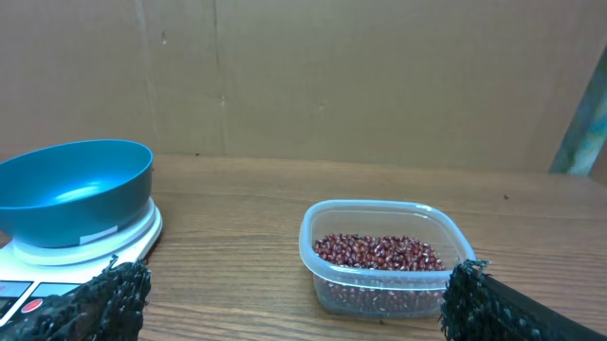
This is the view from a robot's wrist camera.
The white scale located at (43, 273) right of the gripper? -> no
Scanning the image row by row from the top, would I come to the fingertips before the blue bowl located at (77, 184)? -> no
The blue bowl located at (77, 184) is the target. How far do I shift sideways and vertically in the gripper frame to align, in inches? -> 11.7 to the left, 4.5 down
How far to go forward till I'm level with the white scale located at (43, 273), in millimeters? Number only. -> 161
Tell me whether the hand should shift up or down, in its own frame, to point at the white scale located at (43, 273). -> down
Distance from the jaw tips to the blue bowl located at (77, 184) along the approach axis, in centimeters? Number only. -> 28.4
